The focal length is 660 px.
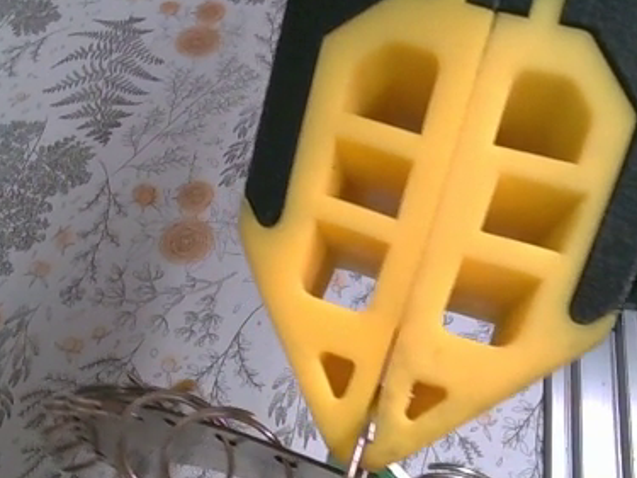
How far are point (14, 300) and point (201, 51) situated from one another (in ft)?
0.896

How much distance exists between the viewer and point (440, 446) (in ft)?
1.293

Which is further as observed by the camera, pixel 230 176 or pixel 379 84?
pixel 230 176

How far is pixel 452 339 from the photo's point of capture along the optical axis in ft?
0.287

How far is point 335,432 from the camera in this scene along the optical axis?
91 mm

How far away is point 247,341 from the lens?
1.434 feet

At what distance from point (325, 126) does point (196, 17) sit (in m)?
0.579

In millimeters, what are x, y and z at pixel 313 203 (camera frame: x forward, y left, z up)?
(90, 1, 5)

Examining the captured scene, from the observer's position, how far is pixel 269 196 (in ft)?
0.300

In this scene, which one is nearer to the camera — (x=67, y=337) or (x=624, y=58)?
(x=624, y=58)

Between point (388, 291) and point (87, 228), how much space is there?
0.441 meters

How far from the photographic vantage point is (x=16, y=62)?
595mm

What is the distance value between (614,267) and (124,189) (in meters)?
0.468

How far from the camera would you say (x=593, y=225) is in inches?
3.29

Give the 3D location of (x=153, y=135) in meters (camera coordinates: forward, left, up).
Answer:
(0.542, 0.134, 0.084)

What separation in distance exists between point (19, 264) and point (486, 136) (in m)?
0.457

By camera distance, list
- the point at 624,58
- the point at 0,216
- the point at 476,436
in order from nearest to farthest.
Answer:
1. the point at 624,58
2. the point at 476,436
3. the point at 0,216

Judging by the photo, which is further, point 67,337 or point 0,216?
point 0,216

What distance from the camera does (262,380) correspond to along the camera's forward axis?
0.421m

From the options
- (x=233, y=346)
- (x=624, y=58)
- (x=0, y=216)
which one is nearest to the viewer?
(x=624, y=58)

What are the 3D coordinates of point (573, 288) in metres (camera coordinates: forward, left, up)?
(0.085, -0.033, -0.006)

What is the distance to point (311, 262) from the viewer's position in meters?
0.095
